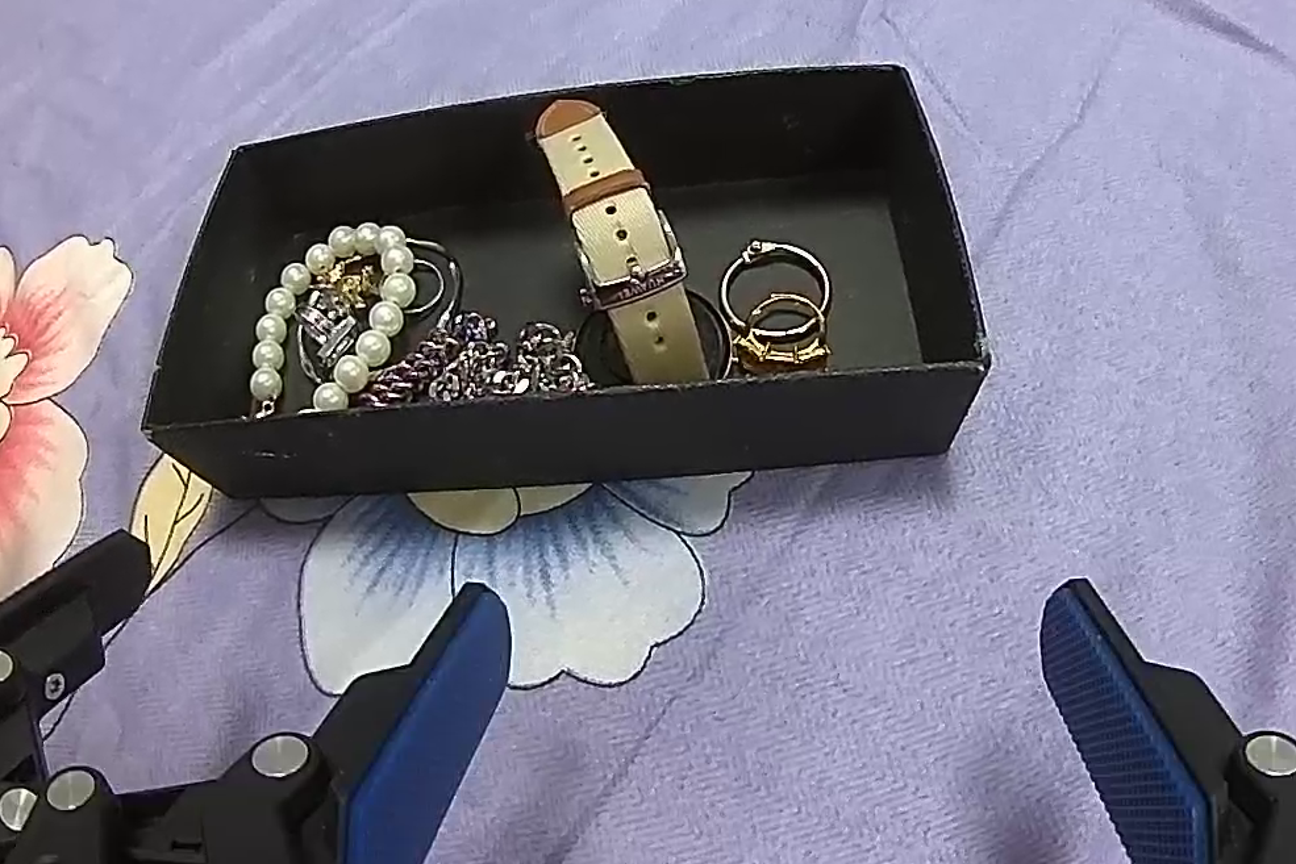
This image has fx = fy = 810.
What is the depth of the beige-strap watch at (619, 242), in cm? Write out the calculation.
Physical size ≈ 1.9 cm
Opposite edges: (579, 255), (670, 228)
Apparent size = √((670 − 579)² + (255 − 228)²) = 95 px
Depth = focal length × physical size ÷ apparent size = 810 × 1.9 ÷ 95 = 16.2 cm
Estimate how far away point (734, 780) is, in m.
0.152
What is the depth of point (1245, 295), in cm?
20.9
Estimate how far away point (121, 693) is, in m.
0.149
